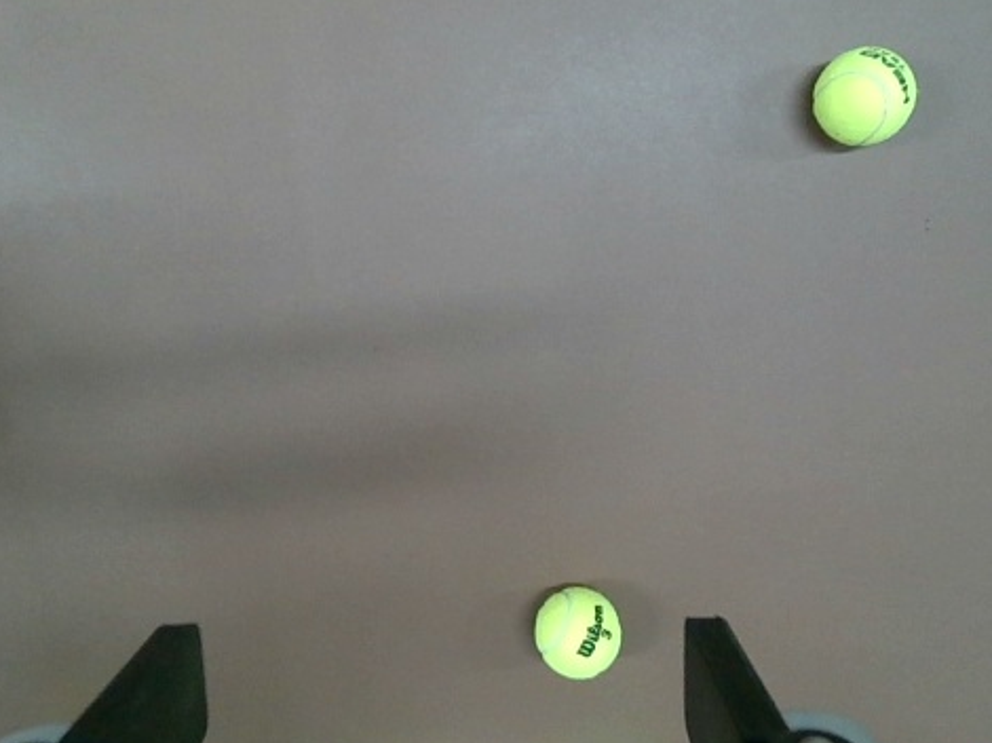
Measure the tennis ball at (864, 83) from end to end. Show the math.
Real span ≈ 6.5 cm
Endpoints: (864, 47), (864, 144)
Span in the image = 144 - 47 = 97 px
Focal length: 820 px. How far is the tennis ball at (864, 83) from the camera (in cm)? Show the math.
Depth = focal length · real span / span in the image = 820 · 6.5 / 97 = 54.9 cm
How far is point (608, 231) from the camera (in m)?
0.624
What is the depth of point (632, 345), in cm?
63.9
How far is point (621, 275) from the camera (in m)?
0.630
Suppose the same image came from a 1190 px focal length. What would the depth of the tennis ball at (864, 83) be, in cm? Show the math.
Depth = focal length · real span / span in the image = 1190 · 6.5 / 97 = 79.7 cm
